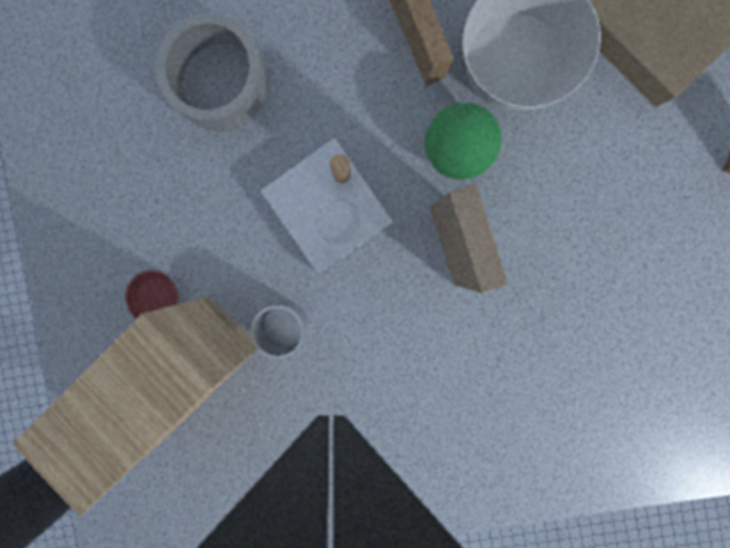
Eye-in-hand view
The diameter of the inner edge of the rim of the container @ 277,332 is 4.2 centimetres.
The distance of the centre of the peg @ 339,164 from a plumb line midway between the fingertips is 11.0 centimetres.
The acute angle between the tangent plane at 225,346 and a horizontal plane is 90°.
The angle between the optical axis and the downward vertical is 2°.
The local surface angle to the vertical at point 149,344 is 90°.
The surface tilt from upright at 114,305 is 90°.
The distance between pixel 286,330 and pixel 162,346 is 17.6 centimetres.
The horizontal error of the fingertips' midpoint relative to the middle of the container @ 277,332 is 7.5 centimetres.
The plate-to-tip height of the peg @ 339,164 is 5.5 centimetres.
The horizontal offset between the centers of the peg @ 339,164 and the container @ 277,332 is 15.2 centimetres.
